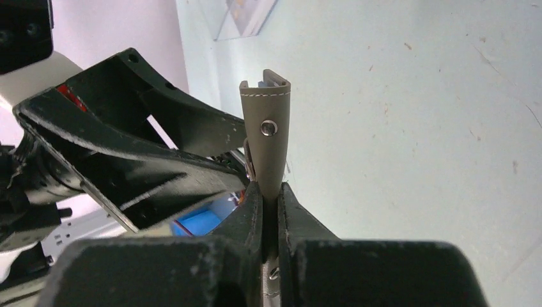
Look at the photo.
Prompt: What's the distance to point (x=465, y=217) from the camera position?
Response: It's roughly 8.3in from the lens.

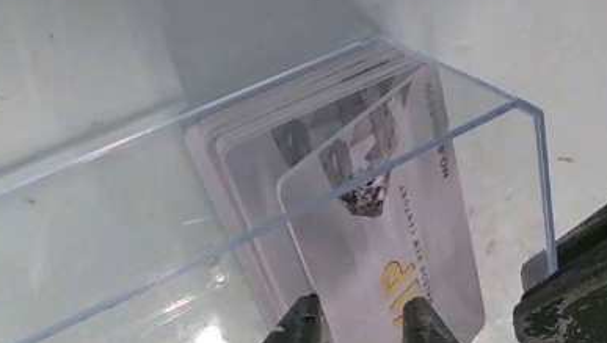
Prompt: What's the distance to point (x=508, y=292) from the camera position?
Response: It's roughly 9.3in from the lens.

